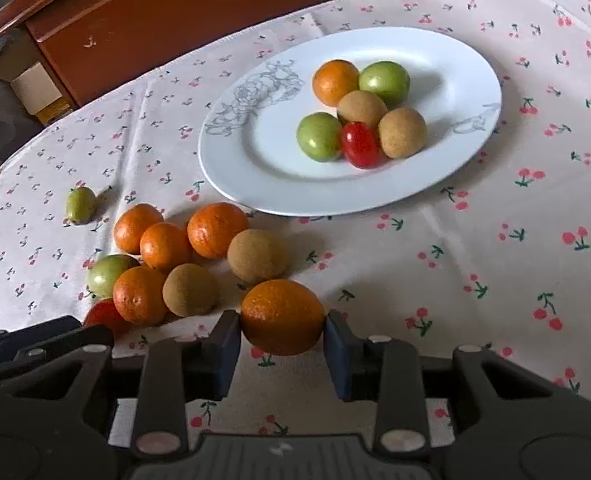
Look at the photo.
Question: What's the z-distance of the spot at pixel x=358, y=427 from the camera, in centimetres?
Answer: 15.0 cm

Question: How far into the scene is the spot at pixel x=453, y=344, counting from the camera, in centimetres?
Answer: 15.8 cm

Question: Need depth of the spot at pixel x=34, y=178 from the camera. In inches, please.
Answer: 15.1 in

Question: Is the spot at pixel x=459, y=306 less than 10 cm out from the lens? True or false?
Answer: False

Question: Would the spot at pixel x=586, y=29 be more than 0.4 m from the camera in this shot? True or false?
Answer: False

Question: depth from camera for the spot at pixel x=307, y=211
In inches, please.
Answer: 8.3 in

